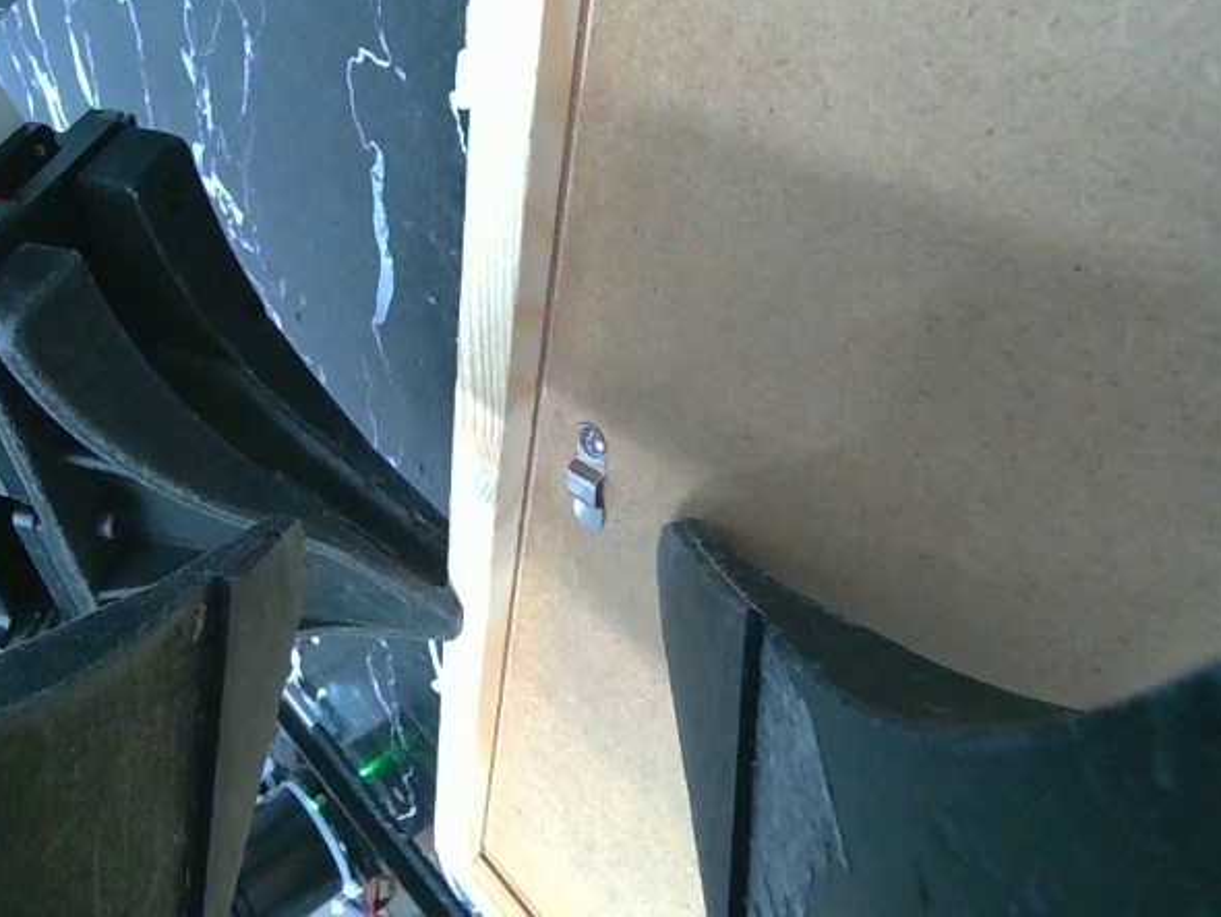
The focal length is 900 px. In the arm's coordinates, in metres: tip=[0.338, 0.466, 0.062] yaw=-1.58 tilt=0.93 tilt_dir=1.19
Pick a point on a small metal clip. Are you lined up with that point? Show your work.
Small metal clip: pixel (584, 481)
Where the gripper would land if it went straight down: (595, 474)
Offset right in the picture ≈ -0.003 m
Offset up in the picture ≈ -0.002 m
Picture right, in the arm's axes = (cos(yaw), sin(yaw)) = (cos(-1.58), sin(-1.58)) = (-0.009, -1.000)
Picture up, in the arm's axes = (-sin(yaw), cos(yaw)) = (1.000, -0.009)
Move = offset right × picture right + offset up × picture up = -0.003 × (-0.009, -1.000) + (-0.002) × (1.000, -0.009) = (-0.002, 0.003) m
New position = tip + move = (0.338, 0.466) + (-0.002, 0.003) = (0.336, 0.469) m
Length of the move = √((-0.002)² + 0.003²) = 0.004 m
Lined up (within 0.02 m)? 0.004 < 0.02, so yes
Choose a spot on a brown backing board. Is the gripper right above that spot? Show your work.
Brown backing board: pixel (975, 342)
Where the gripper would land if it went straight down: (595, 474)
Offset right in the picture ≈ 0.058 m
Offset up in the picture ≈ 0.050 m
Picture right, in the arm's axes = (cos(yaw), sin(yaw)) = (cos(-1.58), sin(-1.58)) = (-0.009, -1.000)
Picture up, in the arm's axes = (-sin(yaw), cos(yaw)) = (1.000, -0.009)
Move = offset right × picture right + offset up × picture up = 0.058 × (-0.009, -1.000) + 0.050 × (1.000, -0.009) = (0.049, -0.058) m
New position = tip + move = (0.338, 0.466) + (0.049, -0.058) = (0.387, 0.408) m
Length of the move = √(0.049² + (-0.058)²) = 0.076 m
Lined up (within 0.02 m)? 0.076 ≥ 0.02, so no
